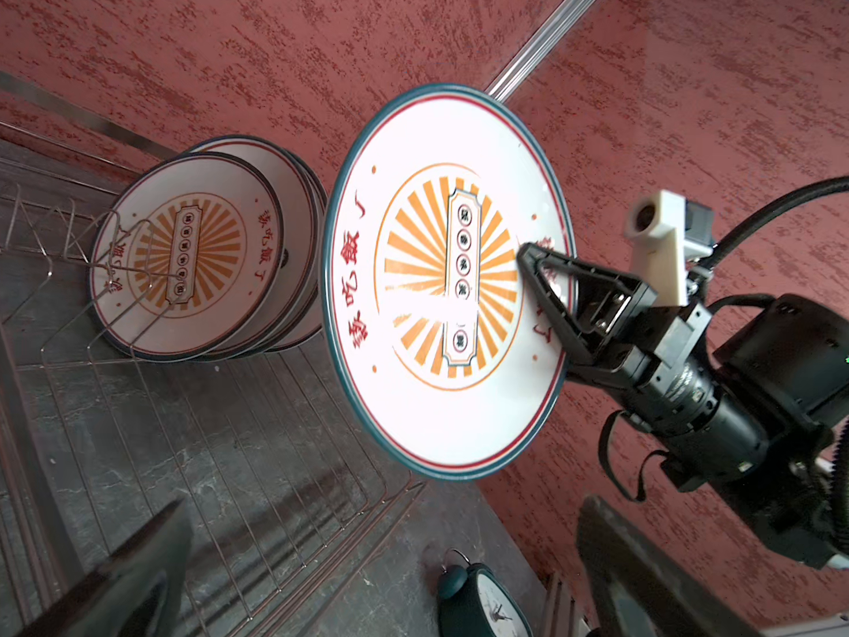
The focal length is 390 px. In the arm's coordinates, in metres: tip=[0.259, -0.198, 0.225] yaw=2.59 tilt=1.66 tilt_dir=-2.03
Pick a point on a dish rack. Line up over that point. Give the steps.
Dish rack: pixel (102, 435)
Where the gripper would land: below the picture
Offset right in the picture ≈ -0.076 m
Offset up in the picture ≈ 0.164 m
Picture right, in the arm's axes = (cos(yaw), sin(yaw)) = (cos(2.59), sin(2.59)) = (-0.852, 0.524)
Picture up, in the arm's axes = (-sin(yaw), cos(yaw)) = (-0.524, -0.852)
Move = offset right · picture right + offset up · picture up = -0.076 · (-0.852, 0.524) + 0.164 · (-0.524, -0.852) = (-0.021, -0.180) m
New position = tip + move = (0.259, -0.198) + (-0.021, -0.180) = (0.238, -0.378) m
Length of the move = √((-0.021)² + (-0.180)²) = 0.181 m
Lined up before moving (within 0.02 m)? 0.181 ≥ 0.02, so no
